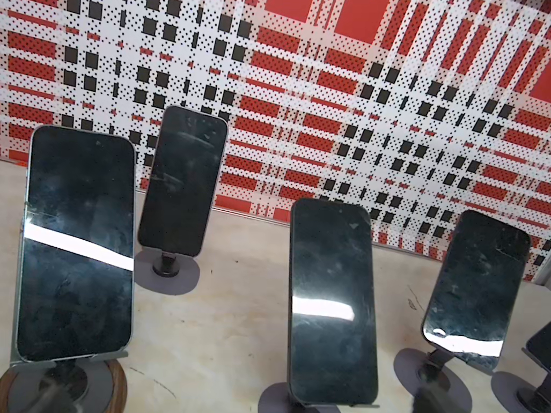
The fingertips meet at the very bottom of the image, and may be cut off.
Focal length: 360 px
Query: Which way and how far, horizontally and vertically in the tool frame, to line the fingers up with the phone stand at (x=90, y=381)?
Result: Left by 4.5 inches; down by 6.2 inches.
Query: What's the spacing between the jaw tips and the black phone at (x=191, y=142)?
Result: 12.4 inches.
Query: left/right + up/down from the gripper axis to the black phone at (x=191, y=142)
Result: Left by 1.8 inches; down by 1.2 inches.
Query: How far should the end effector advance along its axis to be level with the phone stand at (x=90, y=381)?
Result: 5.3 inches.
